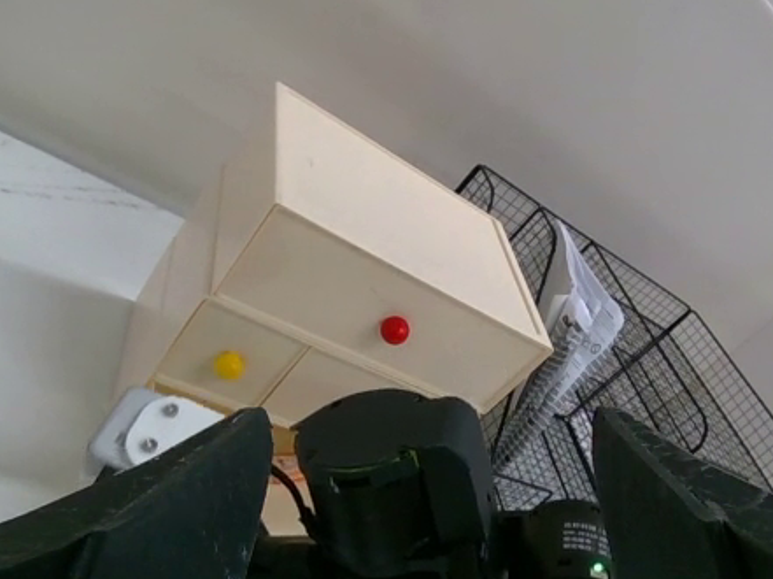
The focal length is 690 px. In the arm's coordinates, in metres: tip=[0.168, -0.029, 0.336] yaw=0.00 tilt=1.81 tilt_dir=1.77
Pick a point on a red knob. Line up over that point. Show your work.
Red knob: pixel (397, 328)
Going straight down, the gripper lands: below the image
Gap right in the image ≈ 0.065 m
Gap up in the image ≈ 0.268 m
Image right, in the arm's axes = (cos(yaw), sin(yaw)) = (cos(0.00), sin(0.00)) = (1.000, 0.000)
Image up, in the arm's axes = (-sin(yaw), cos(yaw)) = (0.000, 1.000)
Move = gap right × image right + gap up × image up = 0.065 × (1.000, 0.000) + 0.268 × (0.000, 1.000) = (0.065, 0.268) m
Goal = tip + move = (0.168, -0.029) + (0.065, 0.268) = (0.233, 0.239) m
Length of the move = √(0.065² + 0.268²) = 0.276 m
Lined up before the move (within 0.02 m)? 0.276 ≥ 0.02, so no
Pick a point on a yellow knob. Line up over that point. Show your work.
Yellow knob: pixel (228, 362)
Going straight down, the gripper lands: below the image
Gap right in the image ≈ -0.011 m
Gap up in the image ≈ 0.252 m
Image right, in the arm's axes = (cos(yaw), sin(yaw)) = (cos(0.00), sin(0.00)) = (1.000, 0.000)
Image up, in the arm's axes = (-sin(yaw), cos(yaw)) = (0.000, 1.000)
Move = gap right × image right + gap up × image up = -0.011 × (1.000, 0.000) + 0.252 × (0.000, 1.000) = (-0.011, 0.252) m
Goal = tip + move = (0.168, -0.029) + (-0.011, 0.252) = (0.157, 0.223) m
Length of the move = √((-0.011)² + 0.252²) = 0.252 m
Lined up before the move (within 0.02 m)? 0.252 ≥ 0.02, so no
